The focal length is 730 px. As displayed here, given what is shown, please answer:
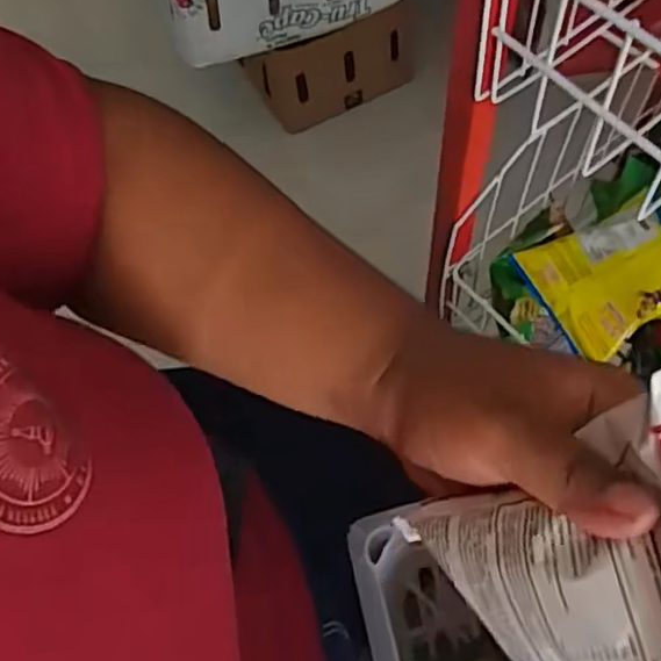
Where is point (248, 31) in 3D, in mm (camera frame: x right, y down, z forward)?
(-130, -482, 1113)

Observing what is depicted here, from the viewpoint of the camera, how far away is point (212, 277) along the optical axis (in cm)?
30.9

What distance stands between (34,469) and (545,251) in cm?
55.2

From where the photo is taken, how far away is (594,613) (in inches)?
8.30

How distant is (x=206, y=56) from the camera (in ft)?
3.741

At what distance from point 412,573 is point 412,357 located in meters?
0.307

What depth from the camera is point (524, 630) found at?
0.748 ft

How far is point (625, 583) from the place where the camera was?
0.208 meters

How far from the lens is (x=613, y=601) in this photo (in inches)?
8.19

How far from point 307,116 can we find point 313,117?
0.012 meters

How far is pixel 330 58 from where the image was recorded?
1246mm

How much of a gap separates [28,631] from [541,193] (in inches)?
22.56

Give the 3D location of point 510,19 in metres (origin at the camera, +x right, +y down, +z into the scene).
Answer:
(0.102, -0.176, 0.379)

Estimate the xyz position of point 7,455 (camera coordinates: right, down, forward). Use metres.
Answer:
(-0.077, 0.028, 0.192)

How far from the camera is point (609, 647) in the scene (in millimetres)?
207

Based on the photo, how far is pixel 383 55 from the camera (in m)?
1.279
